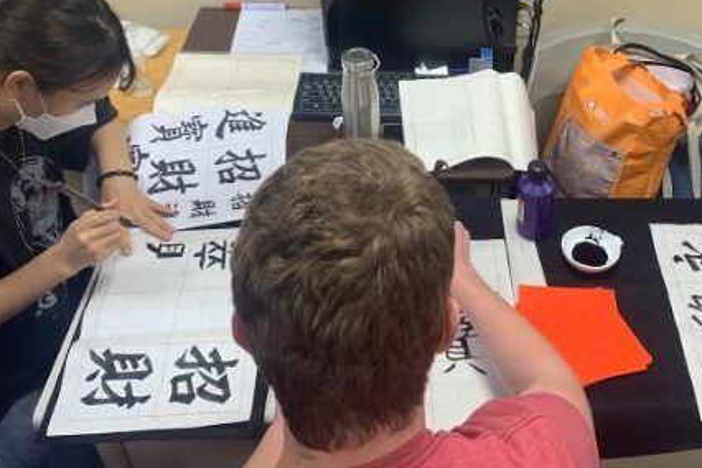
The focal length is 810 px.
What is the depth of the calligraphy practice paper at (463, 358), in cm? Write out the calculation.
Edges: (487, 239), (454, 427)
Real size ≈ 25.1 cm
Apparent size = √((487 − 454)² + (427 − 239)²) = 191 px
Distance = focal length × real size ÷ apparent size = 810 × 25.1 ÷ 191 = 106.4 cm
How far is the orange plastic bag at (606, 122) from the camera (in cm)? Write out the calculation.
Edges: (625, 52), (567, 196)
Real size ≈ 31.2 cm
Apparent size = √((625 − 567)² + (196 − 52)²) = 155 px
Distance = focal length × real size ÷ apparent size = 810 × 31.2 ÷ 155 = 163.0 cm
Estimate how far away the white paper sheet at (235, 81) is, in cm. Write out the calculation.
Edges: (159, 88), (297, 87)
Real size ≈ 28.5 cm
Apparent size = √((297 − 159)² + (88 − 87)²) = 138 px
Distance = focal length × real size ÷ apparent size = 810 × 28.5 ÷ 138 = 167.3 cm
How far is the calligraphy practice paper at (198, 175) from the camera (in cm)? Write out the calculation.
Edges: (129, 151), (287, 151)
Real size ≈ 27.8 cm
Apparent size = 287 − 129 = 158 px
Distance = focal length × real size ÷ apparent size = 810 × 27.8 ÷ 158 = 142.5 cm
